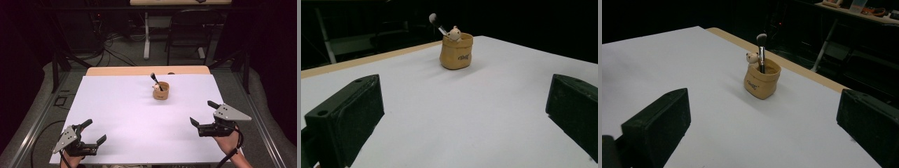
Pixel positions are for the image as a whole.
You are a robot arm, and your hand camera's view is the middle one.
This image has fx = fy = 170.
Prompt: Compute the depth of the makeup brush at pixel (437, 23) in camera coordinates. Report lengths in m. Answer in a sentence.
Response: The camera is 0.395 m from the makeup brush at pixel (437, 23).

Prompt: Compute the depth of the point at (417, 164) in camera coordinates. Report lengths in m. Tell me briefly.
Response: Maybe 0.207 m.

Prompt: As seen in the photo, which lies farther from the camera: the point at (519, 118) or the holder at pixel (456, 50)? Answer in a sentence.
Response: The holder at pixel (456, 50) lies farther out.

